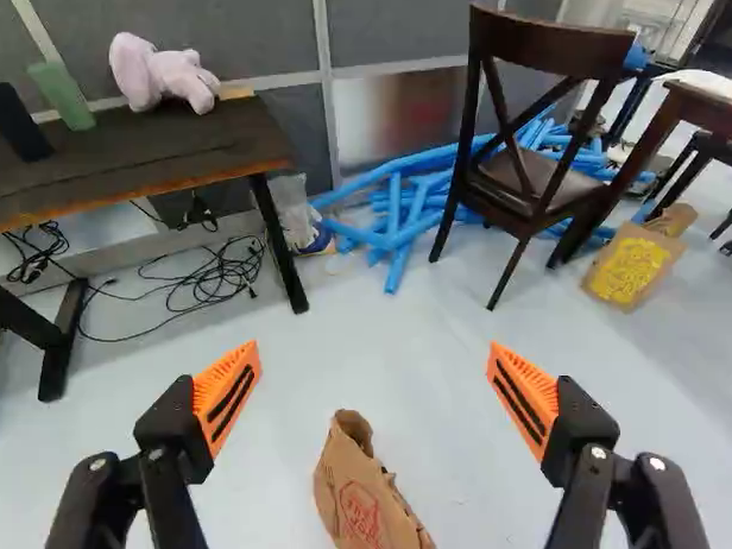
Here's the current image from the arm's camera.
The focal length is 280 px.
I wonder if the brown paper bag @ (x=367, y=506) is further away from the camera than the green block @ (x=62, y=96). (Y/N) N
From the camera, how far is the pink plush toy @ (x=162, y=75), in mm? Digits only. 919
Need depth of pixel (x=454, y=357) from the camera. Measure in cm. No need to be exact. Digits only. 104
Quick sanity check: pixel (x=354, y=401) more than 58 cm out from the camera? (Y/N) Y
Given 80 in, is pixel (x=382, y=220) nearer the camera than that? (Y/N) Y
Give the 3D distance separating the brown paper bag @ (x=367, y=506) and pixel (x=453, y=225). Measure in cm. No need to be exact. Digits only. 135
